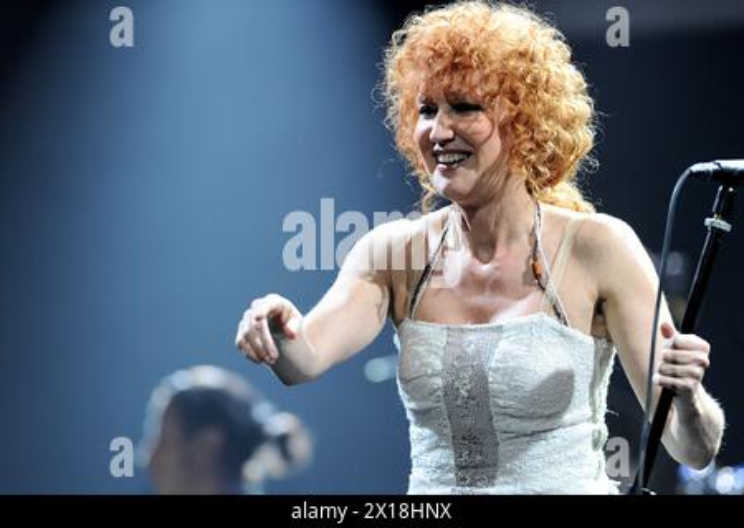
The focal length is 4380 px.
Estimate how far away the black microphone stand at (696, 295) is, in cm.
554.0
